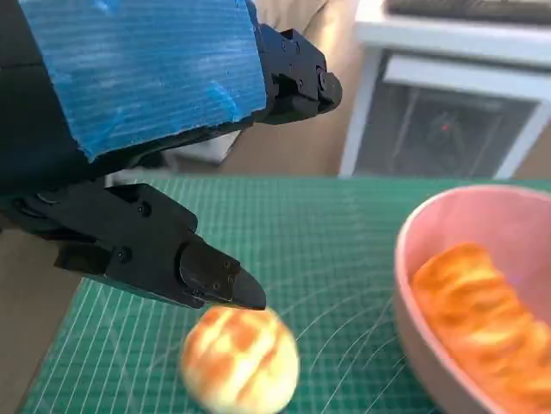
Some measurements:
**Question:** Which of the bowl at pixel 422,328 and the bun at pixel 242,363 is the camera farther from?
**Answer:** Of the pair the bowl at pixel 422,328 and the bun at pixel 242,363, the one farther out is the bun.

**Question:** Could you estimate how far point 349,286 is from the camera? (Unit: inches)
**Answer:** Relative to the camera, point 349,286 sits at a depth of 12.0 inches.

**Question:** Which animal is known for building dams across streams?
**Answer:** The beaver

**Question:** How far does point 162,107 lie from the point of view of this shot? (Unit: inches)
**Answer:** The z-distance from the camera to point 162,107 is 2.4 inches.

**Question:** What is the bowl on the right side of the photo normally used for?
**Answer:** It is normally used for holding or serving food.

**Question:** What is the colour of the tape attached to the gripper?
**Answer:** Blue

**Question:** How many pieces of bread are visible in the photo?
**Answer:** There are two pieces of bread visible.

**Question:** Which is closer to the camera if you compare point 405,281 and point 158,388?
**Answer:** Out of point 405,281 and point 158,388, closest to the camera is point 405,281.

